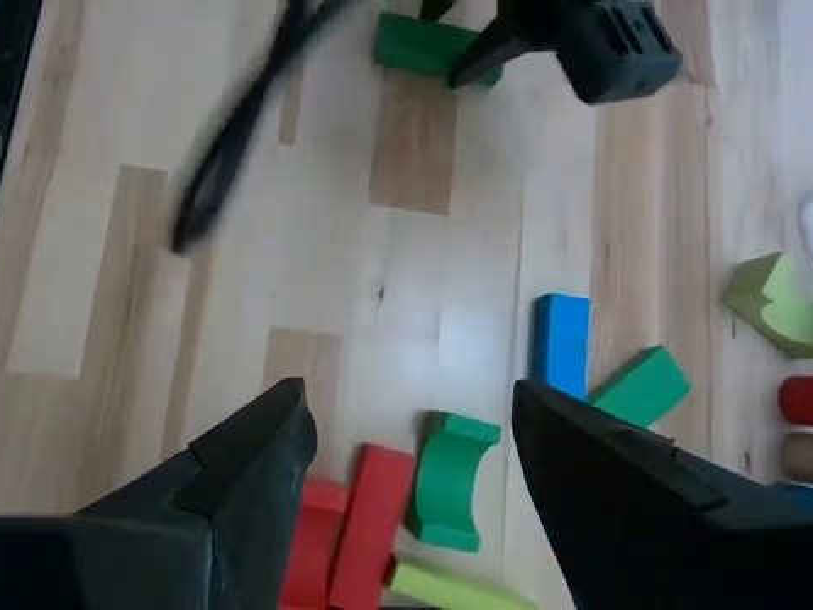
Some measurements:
**Question:** Which of the gripper's sides, left or right, faces away from the blue bar from the wrist camera's view?
**Answer:** Left

**Question:** Suppose the image were accidentally flipped top-to-bottom. On which side of centre would the blue bar then be, right or left?
**Answer:** Right

